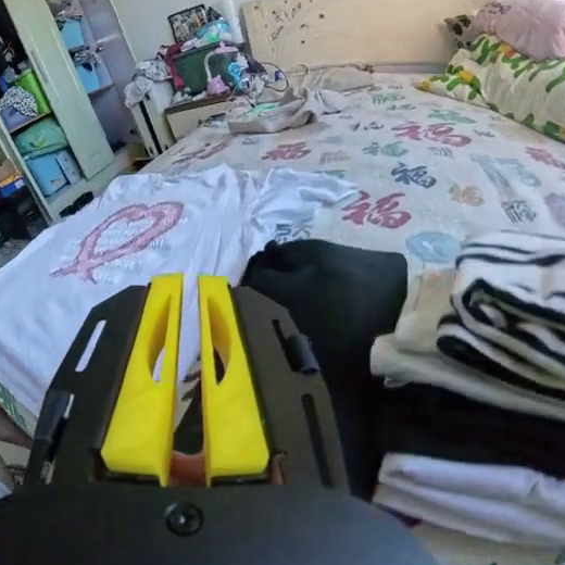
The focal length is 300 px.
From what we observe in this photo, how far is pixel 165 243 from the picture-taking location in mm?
501

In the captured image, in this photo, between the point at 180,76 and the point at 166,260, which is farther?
the point at 180,76

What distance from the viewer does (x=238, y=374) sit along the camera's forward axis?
0.250 feet

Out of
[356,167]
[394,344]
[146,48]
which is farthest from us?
[146,48]

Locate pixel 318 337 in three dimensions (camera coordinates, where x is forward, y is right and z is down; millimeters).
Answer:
(271, 33, 47)

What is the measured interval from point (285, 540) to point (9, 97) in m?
2.632

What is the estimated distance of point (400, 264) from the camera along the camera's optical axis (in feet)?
1.107

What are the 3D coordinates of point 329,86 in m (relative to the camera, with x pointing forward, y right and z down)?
(1.318, 0.282, -0.918)

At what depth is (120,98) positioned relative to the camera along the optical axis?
87.89 inches

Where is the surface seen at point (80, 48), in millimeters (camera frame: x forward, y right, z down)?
(1787, -1587, -2119)

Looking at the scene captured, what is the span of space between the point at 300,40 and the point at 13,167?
7.089 feet

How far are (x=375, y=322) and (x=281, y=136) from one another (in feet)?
2.489

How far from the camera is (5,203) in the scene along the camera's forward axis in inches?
57.44

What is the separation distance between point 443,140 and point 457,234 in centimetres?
40.6

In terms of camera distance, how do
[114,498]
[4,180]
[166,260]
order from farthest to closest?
[4,180] > [166,260] > [114,498]

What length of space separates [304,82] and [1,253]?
7.963 feet

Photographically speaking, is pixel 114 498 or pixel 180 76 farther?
pixel 180 76

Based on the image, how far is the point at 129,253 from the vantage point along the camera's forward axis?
0.494 m

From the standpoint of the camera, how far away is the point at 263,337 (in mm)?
88

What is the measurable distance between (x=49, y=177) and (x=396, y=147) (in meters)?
2.403

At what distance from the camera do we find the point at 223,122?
1.165 m

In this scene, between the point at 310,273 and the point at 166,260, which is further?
the point at 166,260

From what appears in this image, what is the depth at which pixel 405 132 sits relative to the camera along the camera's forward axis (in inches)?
29.29
